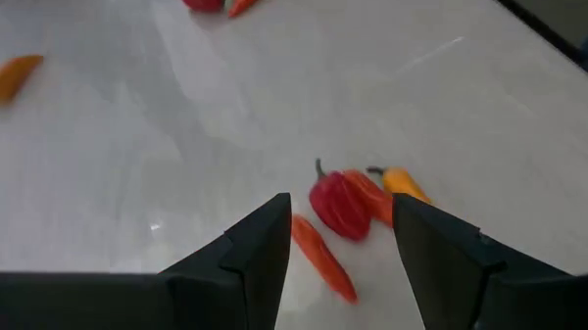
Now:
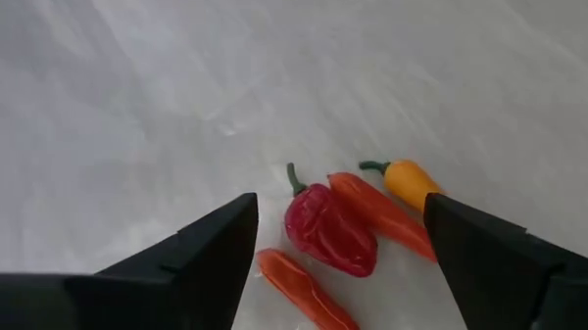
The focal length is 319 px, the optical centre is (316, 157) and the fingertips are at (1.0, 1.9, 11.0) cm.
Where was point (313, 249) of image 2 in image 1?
[327, 215]
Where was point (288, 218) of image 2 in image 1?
[312, 193]
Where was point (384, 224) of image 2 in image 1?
[378, 208]
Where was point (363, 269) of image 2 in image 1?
[359, 235]
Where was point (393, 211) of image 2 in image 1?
[385, 198]
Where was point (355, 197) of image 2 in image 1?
[360, 187]
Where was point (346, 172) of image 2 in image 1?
[356, 170]
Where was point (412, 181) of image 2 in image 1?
[401, 182]
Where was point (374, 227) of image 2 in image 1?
[370, 209]
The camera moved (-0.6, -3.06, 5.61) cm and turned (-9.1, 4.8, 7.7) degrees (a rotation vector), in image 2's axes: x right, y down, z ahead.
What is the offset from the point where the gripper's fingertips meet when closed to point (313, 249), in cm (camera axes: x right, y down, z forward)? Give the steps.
Same point in image 1: (327, 215)
Lens distortion: small
Without the rotation = (327, 215) rotated by (9.1, -4.8, -7.7) degrees = (305, 164)
Parallax in y = 164 - 249 = -85 px
Pixels from centre = 164 - 157 = 7 px
Depth = (focal length * move down - pixels from centre * move ahead) / parallax = (319 * (-3.06) - 7 * 5.61) / (-85) = (-976.14 - 39.27) / (-85) = -1015.41 / (-85) = 11.9 cm
Right of the camera = (x - centre x) * depth / focal length = (313 - 316) * 11.9 / 319 = -0.1 cm
Down from the camera = (y - centre y) * depth / focal length = (249 - 157) * 11.9 / 319 = 3.4 cm
Offset = (right, down, depth) - fingertips = (-0.1, 3.4, 11.9) - (1.0, 1.9, 11.0) = (-1.1, 1.5, 0.9) cm
Between the fingers? no
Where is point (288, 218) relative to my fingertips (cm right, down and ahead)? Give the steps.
Same point in image 1: (312, 193)
Lens distortion: small
Without the rotation = (312, 193) rotated by (9.1, -4.8, -7.7) degrees = (287, 144)
Parallax in y = 144 - 218 = -74 px
Pixels from centre = 144 - 157 = -13 px
Depth = (focal length * move down - pixels from centre * move ahead) / parallax = (319 * (-3.06) - (-13) * 5.61) / (-74) = (-976.14 - (-72.93)) / (-74) = -903.21 / (-74) = 12.2 cm
Right of the camera = (x - centre x) * depth / focal length = (288 - 316) * 12.2 / 319 = -1.1 cm
Down from the camera = (y - centre y) * depth / focal length = (218 - 157) * 12.2 / 319 = 2.3 cm
Offset = (right, down, depth) - fingertips = (-1.1, 2.3, 12.2) - (1.0, 1.9, 11.0) = (-2.1, 0.4, 1.2) cm
Between the fingers? maybe
